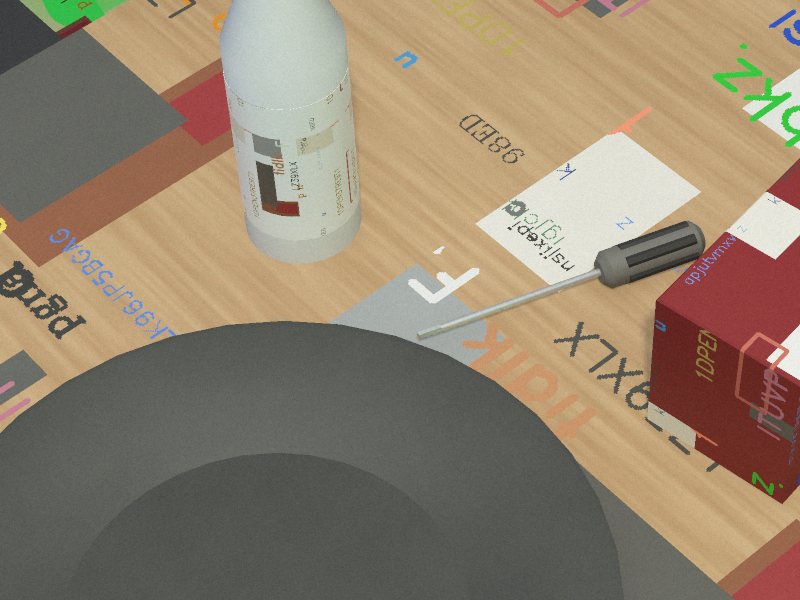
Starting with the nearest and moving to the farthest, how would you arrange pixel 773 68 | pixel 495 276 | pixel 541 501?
pixel 541 501
pixel 495 276
pixel 773 68

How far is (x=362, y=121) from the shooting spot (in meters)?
0.970

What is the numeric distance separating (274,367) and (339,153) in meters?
0.091

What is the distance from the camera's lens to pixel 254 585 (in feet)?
2.659

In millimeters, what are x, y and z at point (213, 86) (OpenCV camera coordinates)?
(-85, -98, 989)

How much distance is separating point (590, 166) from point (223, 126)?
0.544ft

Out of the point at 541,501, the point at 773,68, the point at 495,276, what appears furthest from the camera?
the point at 773,68

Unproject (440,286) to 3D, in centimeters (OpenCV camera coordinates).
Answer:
(1.7, -0.6, 90.6)

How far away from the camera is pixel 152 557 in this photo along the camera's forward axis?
820mm

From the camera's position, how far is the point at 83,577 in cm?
81.6

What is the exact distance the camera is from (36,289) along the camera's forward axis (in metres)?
0.915

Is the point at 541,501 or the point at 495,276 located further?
the point at 495,276

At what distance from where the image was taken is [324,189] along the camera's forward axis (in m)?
0.887

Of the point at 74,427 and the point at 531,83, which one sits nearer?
the point at 74,427

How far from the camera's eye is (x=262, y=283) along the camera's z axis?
0.911 metres

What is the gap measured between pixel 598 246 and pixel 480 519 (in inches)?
6.02

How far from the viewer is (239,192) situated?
946 millimetres

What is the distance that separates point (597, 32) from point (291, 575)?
0.323m

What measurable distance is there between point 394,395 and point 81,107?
230 millimetres

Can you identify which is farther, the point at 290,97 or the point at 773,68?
the point at 773,68

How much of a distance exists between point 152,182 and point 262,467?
0.168m

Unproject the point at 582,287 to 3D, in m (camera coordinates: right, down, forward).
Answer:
(0.076, -0.005, 0.902)

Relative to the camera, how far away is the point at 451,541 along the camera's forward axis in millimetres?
819
